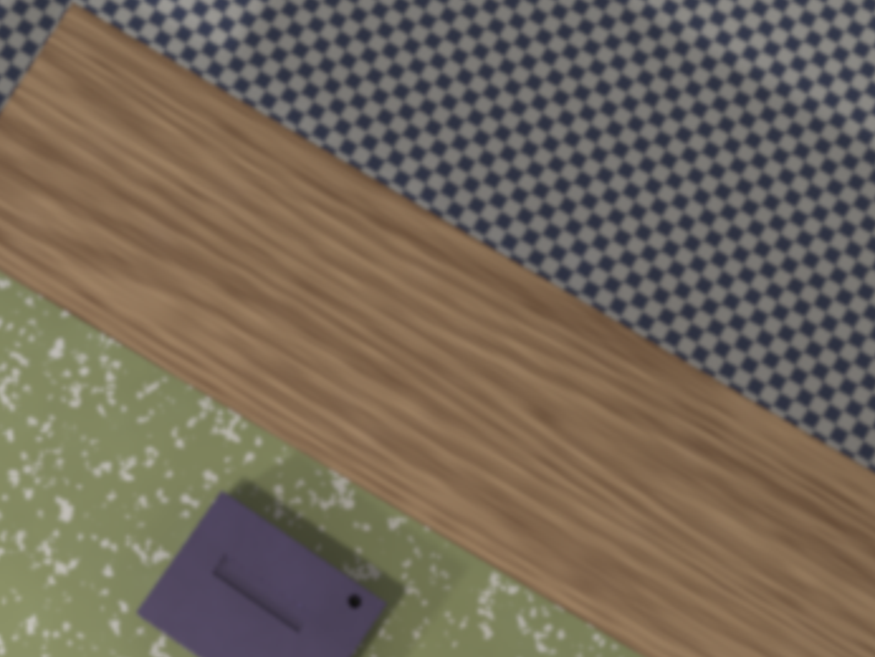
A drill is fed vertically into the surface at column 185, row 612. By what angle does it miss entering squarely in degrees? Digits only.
0
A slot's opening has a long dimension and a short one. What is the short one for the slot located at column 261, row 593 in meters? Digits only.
0.013
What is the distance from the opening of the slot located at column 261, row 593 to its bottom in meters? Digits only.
0.005
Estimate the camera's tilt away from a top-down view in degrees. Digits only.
14
